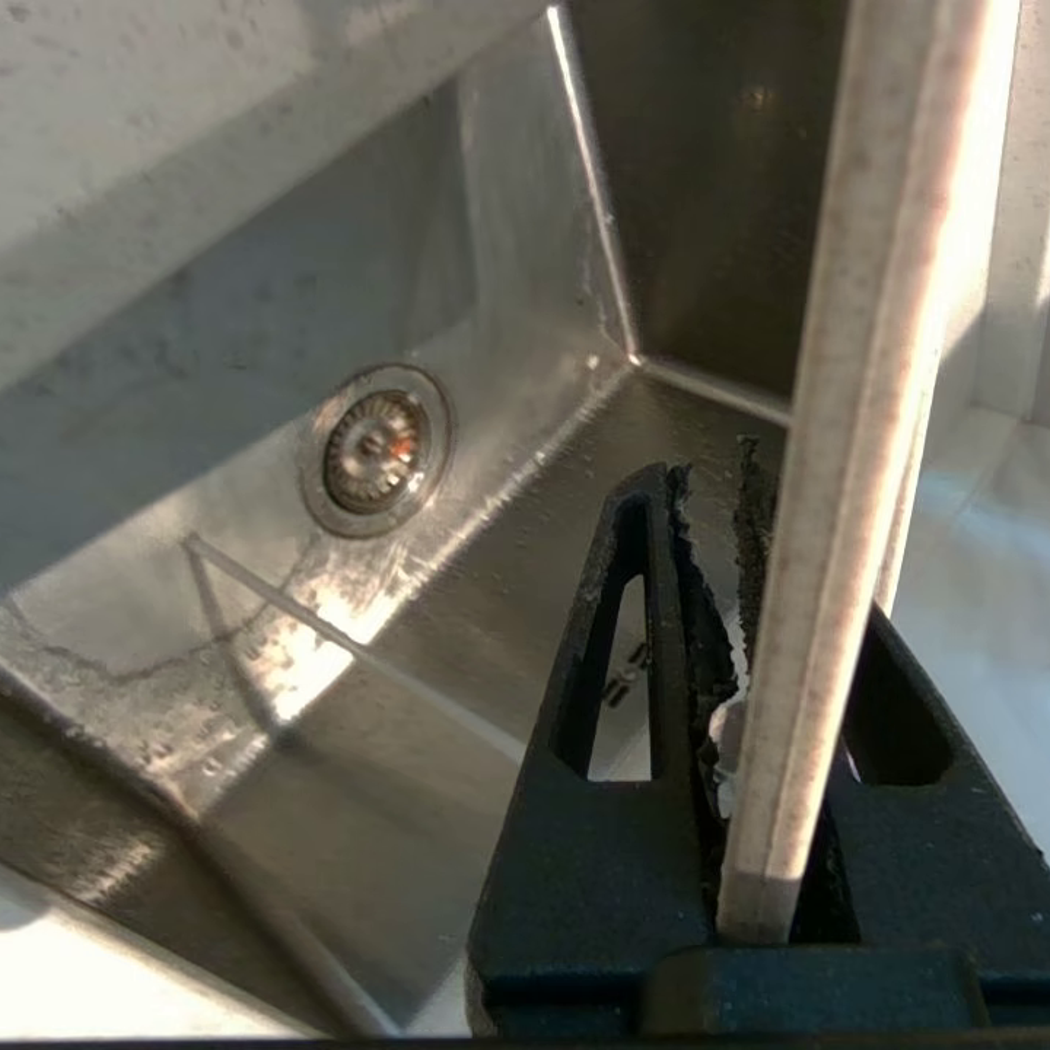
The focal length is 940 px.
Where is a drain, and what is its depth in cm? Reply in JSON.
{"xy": [376, 446], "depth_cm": 59.7}
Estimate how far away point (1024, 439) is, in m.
0.793
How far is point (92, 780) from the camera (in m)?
0.500
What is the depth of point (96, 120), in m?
0.204
